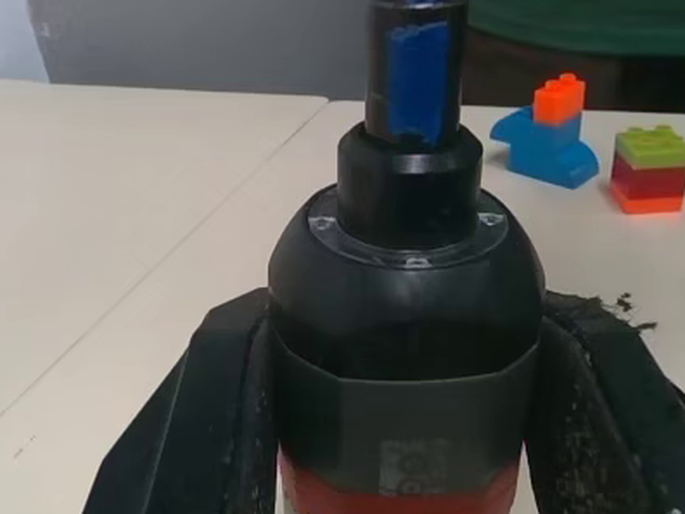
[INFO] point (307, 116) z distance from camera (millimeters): 552
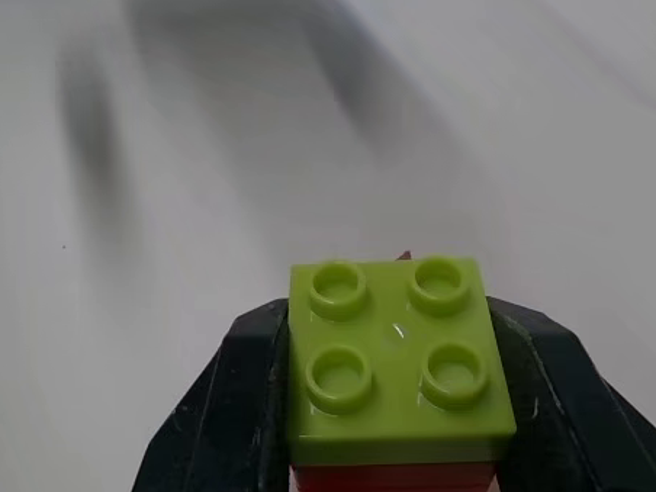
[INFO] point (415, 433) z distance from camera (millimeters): 72
